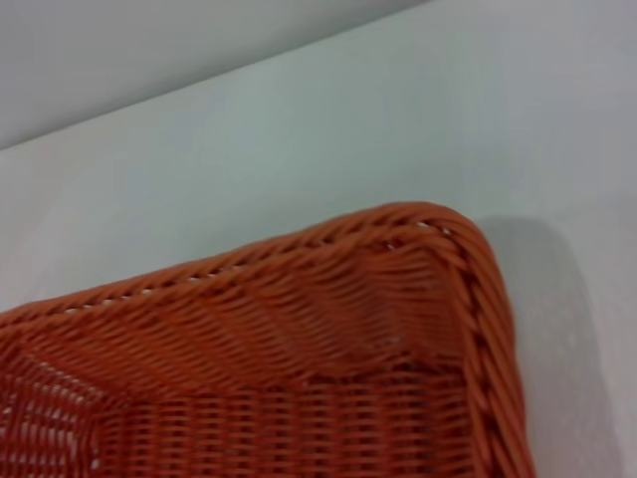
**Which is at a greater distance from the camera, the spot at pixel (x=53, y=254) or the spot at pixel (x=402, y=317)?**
the spot at pixel (x=53, y=254)

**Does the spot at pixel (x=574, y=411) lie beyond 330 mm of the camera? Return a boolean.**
false

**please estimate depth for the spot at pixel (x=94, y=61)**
443 mm

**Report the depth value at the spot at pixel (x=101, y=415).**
367 mm

